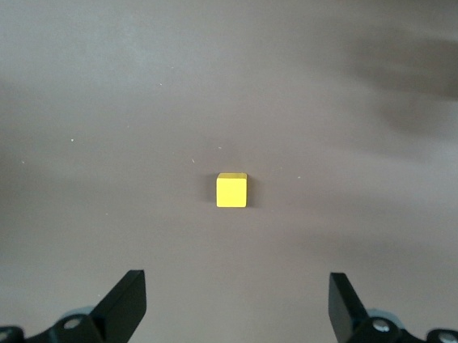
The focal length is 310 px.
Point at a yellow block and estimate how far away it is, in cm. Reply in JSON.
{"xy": [232, 191], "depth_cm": 52.2}
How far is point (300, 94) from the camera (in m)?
0.54
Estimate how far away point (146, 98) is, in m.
0.55
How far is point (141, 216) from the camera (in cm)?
58.3
